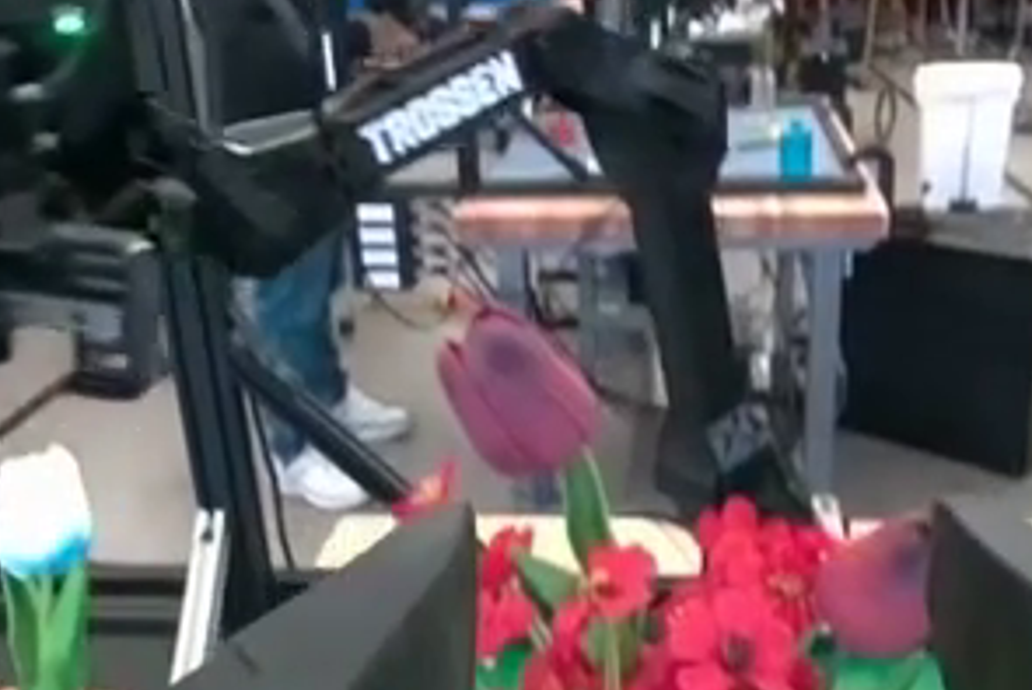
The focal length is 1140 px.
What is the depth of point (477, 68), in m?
0.553
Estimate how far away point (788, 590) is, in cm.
34.0
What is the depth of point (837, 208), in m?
2.022
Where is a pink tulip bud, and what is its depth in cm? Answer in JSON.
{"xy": [522, 401], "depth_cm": 27.6}
